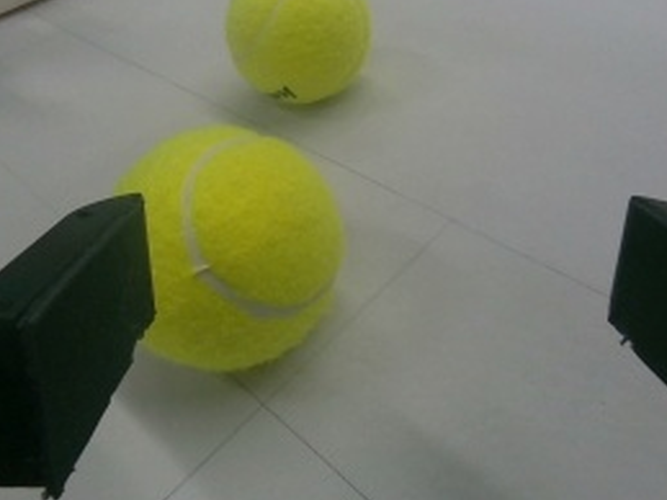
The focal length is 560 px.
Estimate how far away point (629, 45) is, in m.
0.279
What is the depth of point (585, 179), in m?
0.211
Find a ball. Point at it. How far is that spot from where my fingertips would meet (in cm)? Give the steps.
Where the fingertips would meet: pixel (373, 228), depth ≈ 11.2 cm
Ball: pixel (243, 220), depth ≈ 13.4 cm
Ahead = object depth - fingertip depth = 13.4 - 11.2 = 2.2 cm
Right of the fingertips ≈ -2.9 cm
Down from the fingertips ≈ -0.1 cm
Total distance = √(ahead² + right² + down²) = √(2.2² + (-2.9)² + (-0.1)²) = 3.6 cm
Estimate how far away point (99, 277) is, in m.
0.074
